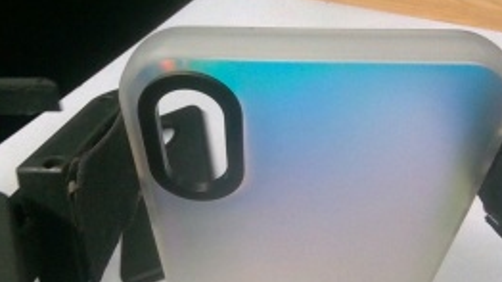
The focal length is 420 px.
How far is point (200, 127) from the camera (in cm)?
37.9
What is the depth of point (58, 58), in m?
1.110
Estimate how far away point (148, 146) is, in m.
0.073
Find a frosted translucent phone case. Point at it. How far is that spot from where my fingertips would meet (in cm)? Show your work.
Where the fingertips would meet: pixel (296, 111), depth ≈ 11.2 cm
Frosted translucent phone case: pixel (366, 112), depth ≈ 6.9 cm
Ahead = object depth − fingertip depth = 6.9 − 11.2 = -4.3 cm
Right of the fingertips ≈ 0.8 cm
Down from the fingertips ≈ -0.2 cm
Distance = √(ahead² + right² + down²) = √((-4.3)² + 0.8² + (-0.2)²) = 4.4 cm
